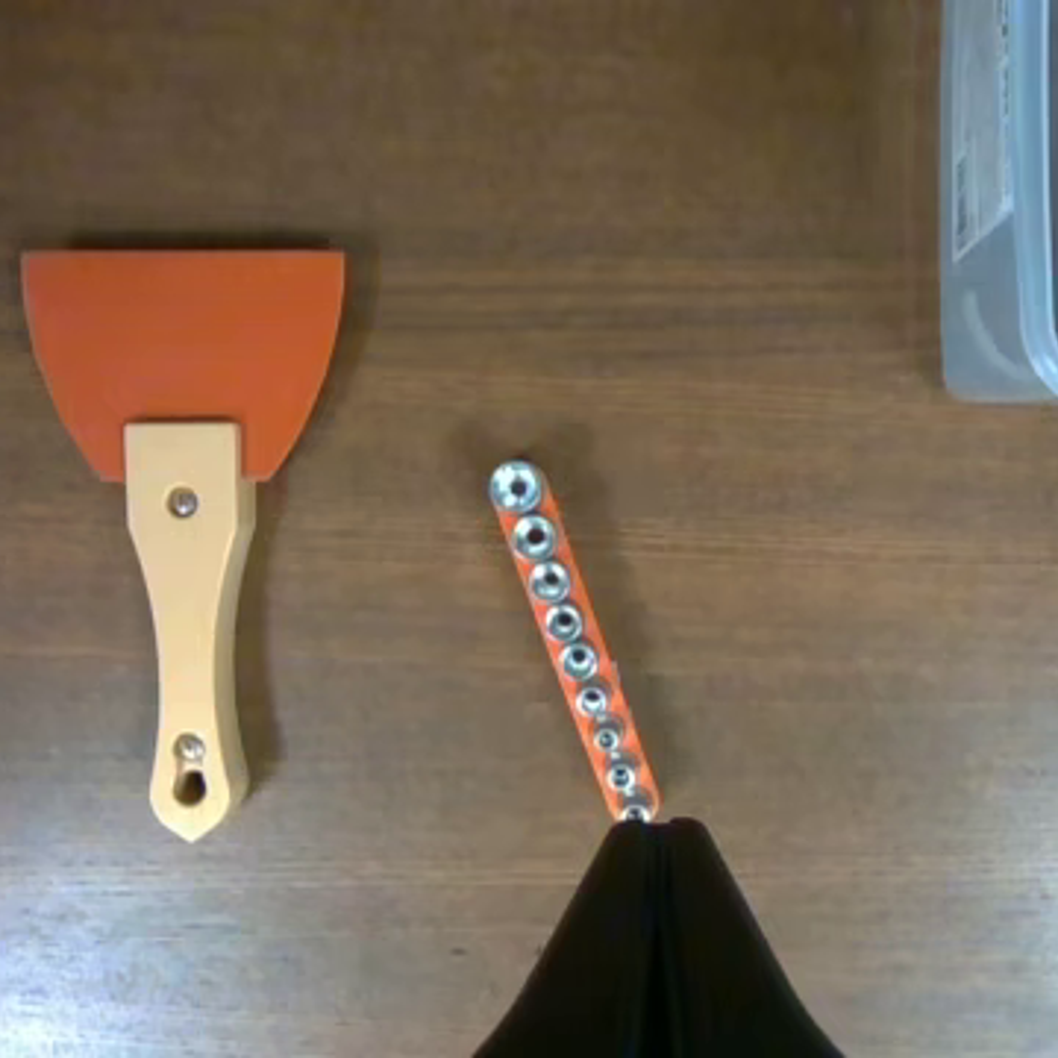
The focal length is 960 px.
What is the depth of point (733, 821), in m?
0.314
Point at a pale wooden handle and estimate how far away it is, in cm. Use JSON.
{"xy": [189, 495], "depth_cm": 29.2}
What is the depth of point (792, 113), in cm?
30.9
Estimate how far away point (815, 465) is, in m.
0.312
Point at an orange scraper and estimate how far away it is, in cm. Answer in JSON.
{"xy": [183, 336], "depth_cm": 29.1}
